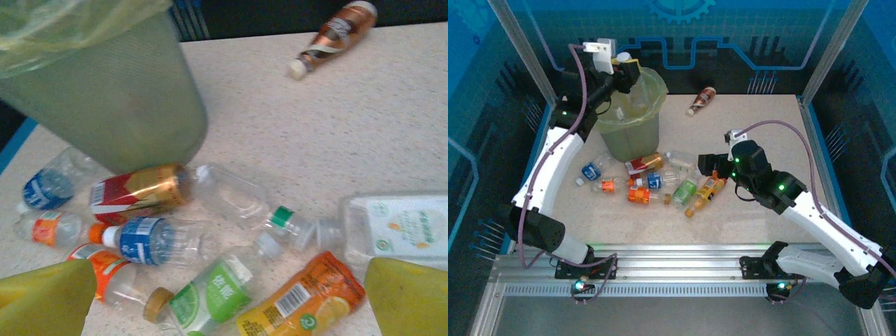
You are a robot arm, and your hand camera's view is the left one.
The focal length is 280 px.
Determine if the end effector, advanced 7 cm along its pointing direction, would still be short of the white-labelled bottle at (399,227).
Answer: Yes
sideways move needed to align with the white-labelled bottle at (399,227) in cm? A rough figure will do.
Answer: Right by 18 cm
